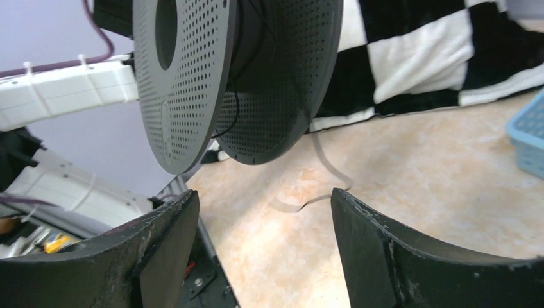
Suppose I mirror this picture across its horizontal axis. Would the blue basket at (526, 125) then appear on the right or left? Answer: right
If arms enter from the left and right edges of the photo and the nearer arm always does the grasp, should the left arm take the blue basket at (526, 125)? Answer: no
